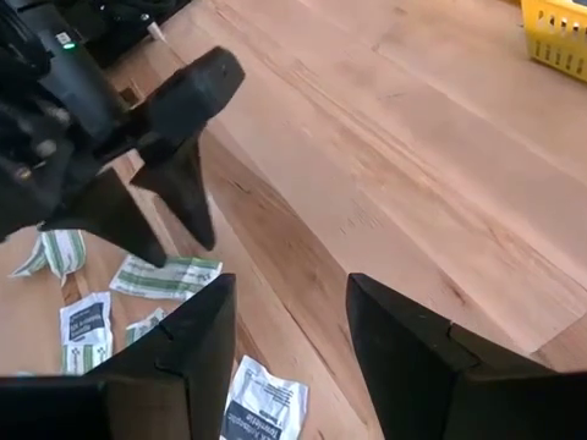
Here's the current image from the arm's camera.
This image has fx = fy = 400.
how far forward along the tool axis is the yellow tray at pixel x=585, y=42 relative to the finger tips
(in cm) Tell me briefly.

Looks like 14.4 cm.

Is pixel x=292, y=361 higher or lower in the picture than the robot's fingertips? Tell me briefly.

Pixel x=292, y=361 is lower in the picture.

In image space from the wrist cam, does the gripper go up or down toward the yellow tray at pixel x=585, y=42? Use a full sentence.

Go up to aim at the yellow tray at pixel x=585, y=42.

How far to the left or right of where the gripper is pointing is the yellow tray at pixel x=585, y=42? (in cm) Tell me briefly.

Looks like 17.1 cm right.

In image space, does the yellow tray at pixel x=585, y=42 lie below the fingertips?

No.

